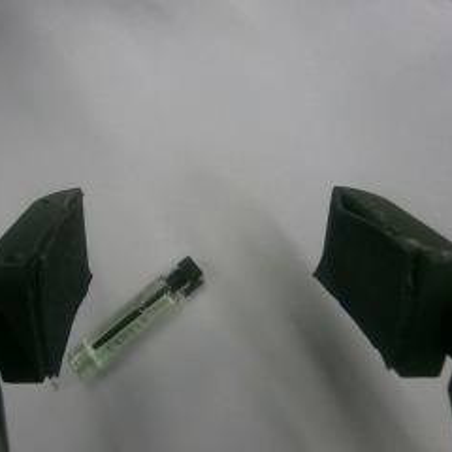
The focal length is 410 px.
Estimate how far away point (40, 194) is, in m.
0.164
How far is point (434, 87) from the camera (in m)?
0.139
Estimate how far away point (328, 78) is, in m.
0.150
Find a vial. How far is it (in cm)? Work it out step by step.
Pixel: (172, 287)
Endpoints: (74, 370), (196, 267)
Apparent span = sqrt((196 - 74)^2 + (370 - 267)^2) = 160 px
Real span ≈ 5.3 cm
Distance = focal length * real span / apparent span = 410 * 5.3 / 160 = 13.6 cm
